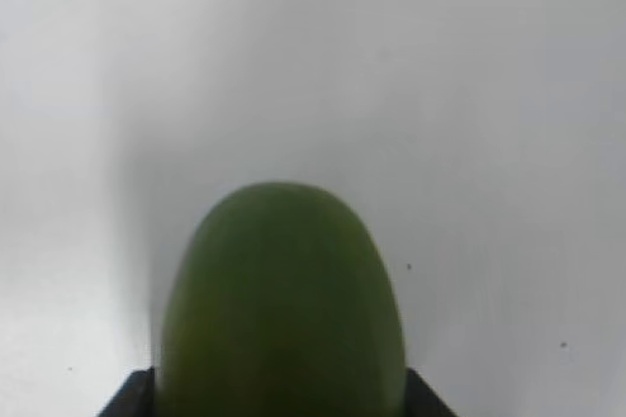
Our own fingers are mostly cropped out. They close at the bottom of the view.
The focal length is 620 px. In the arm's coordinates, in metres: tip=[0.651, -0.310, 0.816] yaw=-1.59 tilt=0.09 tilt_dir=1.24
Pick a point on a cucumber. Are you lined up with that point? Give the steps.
Cucumber: at (275, 379)
Where the gripper would land: (271, 411)
Offset right in the image ~ 0.003 m
Offset up in the image ~ 0.024 m
Image right, in the arm's axes = (cos(yaw), sin(yaw)) = (cos(-1.59), sin(-1.59)) = (-0.019, -1.000)
Image up, in the arm's axes = (-sin(yaw), cos(yaw)) = (1.000, -0.019)
Move = offset right * image right + offset up * image up = 0.003 * (-0.019, -1.000) + 0.024 * (1.000, -0.019) = (0.024, -0.003) m
New position = tip + move = (0.651, -0.310) + (0.024, -0.003) = (0.675, -0.313) m
Length of the move = sqrt(0.024**2 + (-0.003)**2) = 0.024 m
Lined up (within 0.02 m)? 0.024 >= 0.02, so no
